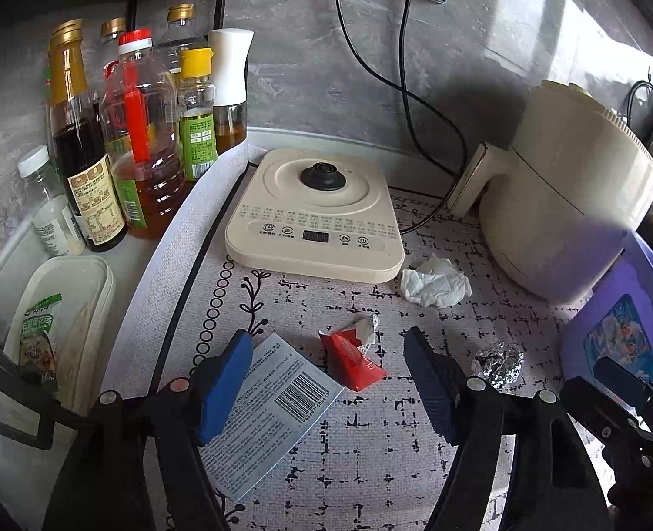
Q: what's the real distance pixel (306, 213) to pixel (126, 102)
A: 20.7 centimetres
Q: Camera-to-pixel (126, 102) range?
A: 14.0 centimetres
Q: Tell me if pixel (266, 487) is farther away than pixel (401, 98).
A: No
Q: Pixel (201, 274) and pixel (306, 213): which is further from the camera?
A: Pixel (306, 213)
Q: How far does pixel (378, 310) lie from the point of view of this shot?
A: 23.4 centimetres
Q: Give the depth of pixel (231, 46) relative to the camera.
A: 21.3 centimetres
